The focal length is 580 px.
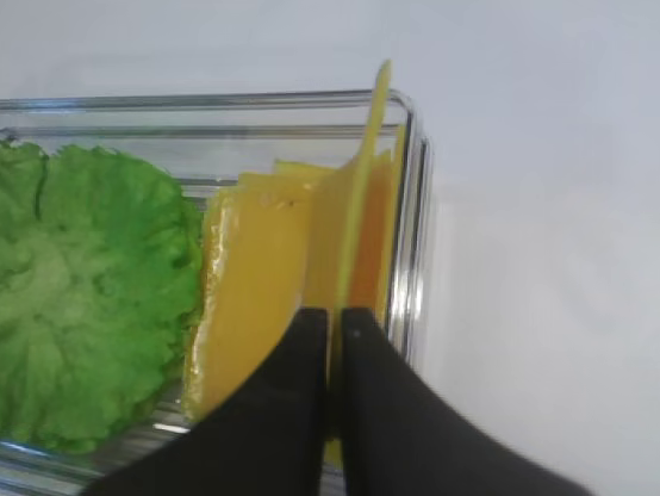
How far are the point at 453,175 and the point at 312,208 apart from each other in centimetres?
6.3

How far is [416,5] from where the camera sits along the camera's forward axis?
25.3cm

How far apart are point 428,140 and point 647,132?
0.262ft

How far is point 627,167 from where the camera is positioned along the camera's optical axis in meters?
0.212

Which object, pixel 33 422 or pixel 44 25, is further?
pixel 44 25

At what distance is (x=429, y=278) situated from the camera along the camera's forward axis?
0.744 ft

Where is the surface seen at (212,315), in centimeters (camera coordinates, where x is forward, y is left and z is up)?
(21.5, 4.3, -2.5)

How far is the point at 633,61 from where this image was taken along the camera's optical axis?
0.718 ft

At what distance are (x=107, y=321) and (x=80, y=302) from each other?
0.015 m

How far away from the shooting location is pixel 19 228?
0.768 ft

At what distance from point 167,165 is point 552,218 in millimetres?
166

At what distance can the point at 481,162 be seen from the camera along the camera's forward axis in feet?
0.753

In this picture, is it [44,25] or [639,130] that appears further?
[44,25]

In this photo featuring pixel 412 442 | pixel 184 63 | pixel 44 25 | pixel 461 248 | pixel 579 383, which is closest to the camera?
pixel 412 442

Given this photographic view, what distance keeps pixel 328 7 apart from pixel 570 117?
0.395 ft

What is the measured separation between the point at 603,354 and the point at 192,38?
0.233 meters

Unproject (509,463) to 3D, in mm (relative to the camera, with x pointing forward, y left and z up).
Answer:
(63, -19, -23)

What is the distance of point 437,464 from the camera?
63 mm

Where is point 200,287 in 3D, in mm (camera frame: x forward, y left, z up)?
(219, 48, -15)

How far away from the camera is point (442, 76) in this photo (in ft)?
0.795

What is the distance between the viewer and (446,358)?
21.9 centimetres

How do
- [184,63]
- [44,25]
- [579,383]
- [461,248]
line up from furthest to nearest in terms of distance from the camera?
1. [44,25]
2. [184,63]
3. [461,248]
4. [579,383]

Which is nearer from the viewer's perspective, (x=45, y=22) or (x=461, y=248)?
(x=461, y=248)
